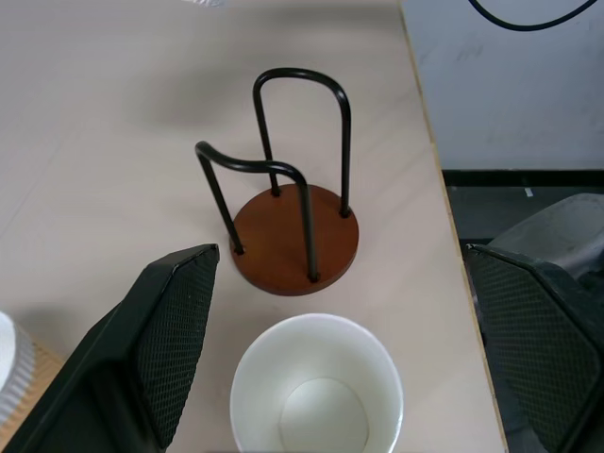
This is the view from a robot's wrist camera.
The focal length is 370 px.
the point at (237, 255) distance from viewpoint = 0.295 m
deeper object, the point at (587, 267) vs the point at (343, 292) = The point at (587, 267)
range to the point at (559, 212) = 0.410 m
depth to the point at (327, 325) = 0.186 m
depth of the point at (131, 333) = 0.061 m
range to the point at (266, 144) = 0.268 m
